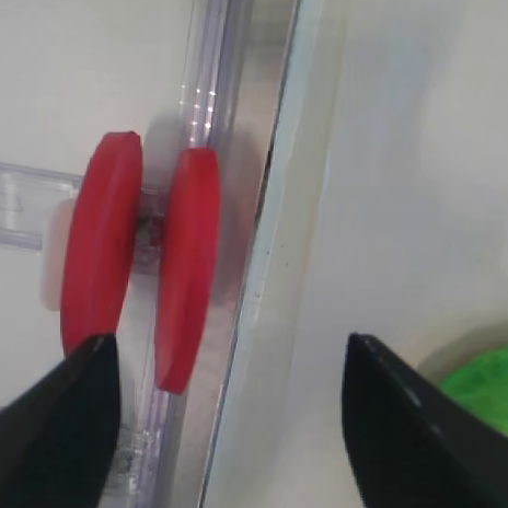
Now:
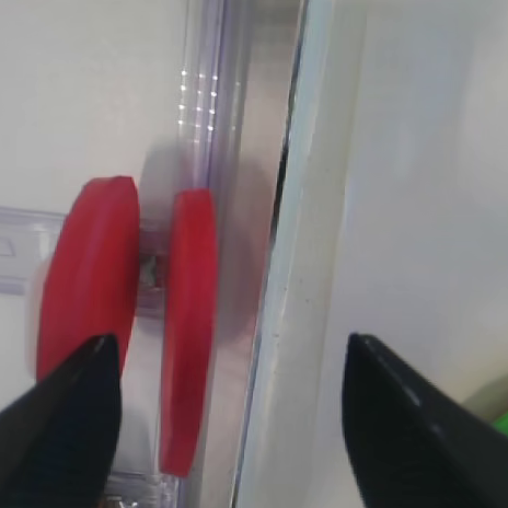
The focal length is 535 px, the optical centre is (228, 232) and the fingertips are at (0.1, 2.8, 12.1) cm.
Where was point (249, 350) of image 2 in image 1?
[234, 307]
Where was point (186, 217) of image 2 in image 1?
[190, 174]
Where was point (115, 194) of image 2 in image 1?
[128, 149]
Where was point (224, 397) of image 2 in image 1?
[209, 351]
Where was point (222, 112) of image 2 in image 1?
[221, 90]
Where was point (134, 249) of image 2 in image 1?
[136, 207]
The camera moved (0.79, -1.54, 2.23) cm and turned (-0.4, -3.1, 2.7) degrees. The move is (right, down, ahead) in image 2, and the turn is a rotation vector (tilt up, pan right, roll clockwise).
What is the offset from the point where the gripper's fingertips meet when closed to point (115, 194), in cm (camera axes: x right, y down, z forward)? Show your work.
Same point in image 1: (128, 149)
Lens distortion: small
Corrected for the turn = (128, 149) rotated by (0.4, 3.1, -2.7) degrees = (154, 150)
Disparity in y = 150 − 194 = -44 px
Pixels from centre = 150 − 232 = -82 px
Depth = (focal length × move down − pixels from centre × move ahead) ÷ disparity = (535 × (-1.54) − (-82) × 2.23) ÷ (-44) = (-823.9 − (-182.86)) ÷ (-44) = -641.04 ÷ (-44) = 14.6 cm
Right of the camera = (x − centre x) × depth ÷ focal length = (115 − 228) × 14.6 ÷ 535 = -3.1 cm
Down from the camera = (y − centre y) × depth ÷ focal length = (194 − 232) × 14.6 ÷ 535 = -1.0 cm
Offset = (right, down, depth) − fingertips = (-3.1, -1.0, 14.6) − (0.1, 2.8, 12.1) = (-3.2, -3.8, 2.5) cm
Would the fingertips close on that exact spot? no
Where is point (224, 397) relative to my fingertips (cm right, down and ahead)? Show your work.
Same point in image 1: (209, 351)
Lens distortion: small
Corrected for the turn = (209, 351) rotated by (0.4, 3.1, -2.7) degrees = (243, 347)
Disparity in y = 347 − 397 = -50 px
Pixels from centre = 347 − 232 = 115 px
Depth = (focal length × move down − pixels from centre × move ahead) ÷ disparity = (535 × (-1.54) − 115 × 2.23) ÷ (-50) = (-823.9 − 256.45) ÷ (-50) = -1080.35 ÷ (-50) = 21.6 cm
Right of the camera = (x − centre x) × depth ÷ focal length = (224 − 228) × 21.6 ÷ 535 = -0.2 cm
Down from the camera = (y − centre y) × depth ÷ focal length = (397 − 232) × 21.6 ÷ 535 = 6.7 cm
Offset = (right, down, depth) − fingertips = (-0.2, 6.7, 21.6) − (0.1, 2.8, 12.1) = (-0.3, 3.9, 9.5) cm
Would the fingertips close on that exact spot? no
